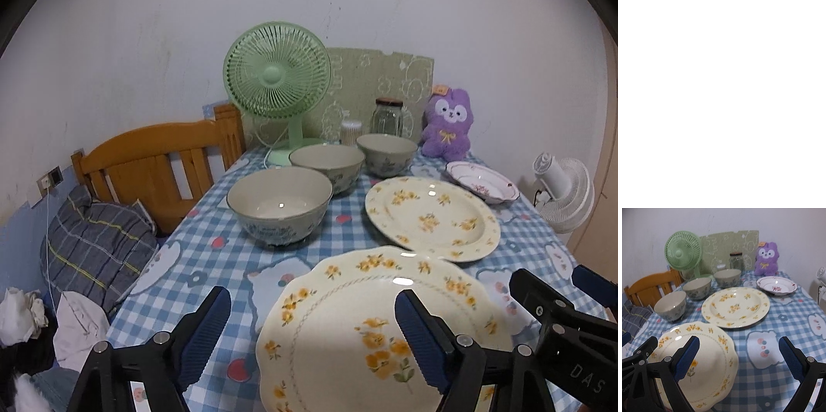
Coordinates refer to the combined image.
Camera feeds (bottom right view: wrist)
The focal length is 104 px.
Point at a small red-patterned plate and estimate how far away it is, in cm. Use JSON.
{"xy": [777, 287], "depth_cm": 43.3}
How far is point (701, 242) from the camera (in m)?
0.535
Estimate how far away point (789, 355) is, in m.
0.083
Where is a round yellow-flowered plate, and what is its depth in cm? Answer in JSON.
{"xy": [735, 307], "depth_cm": 33.5}
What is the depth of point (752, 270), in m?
0.642
